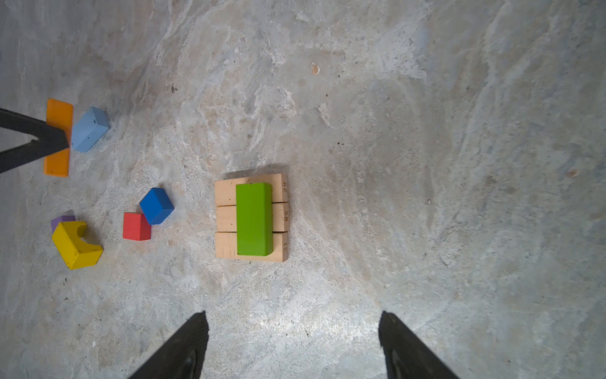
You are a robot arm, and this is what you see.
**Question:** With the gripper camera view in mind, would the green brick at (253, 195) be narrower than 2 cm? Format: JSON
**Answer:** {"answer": false}

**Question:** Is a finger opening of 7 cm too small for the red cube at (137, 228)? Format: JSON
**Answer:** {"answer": false}

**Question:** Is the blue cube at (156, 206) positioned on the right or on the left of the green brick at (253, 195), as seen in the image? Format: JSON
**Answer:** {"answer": "left"}

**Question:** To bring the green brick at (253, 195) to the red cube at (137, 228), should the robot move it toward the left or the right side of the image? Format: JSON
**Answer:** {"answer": "left"}

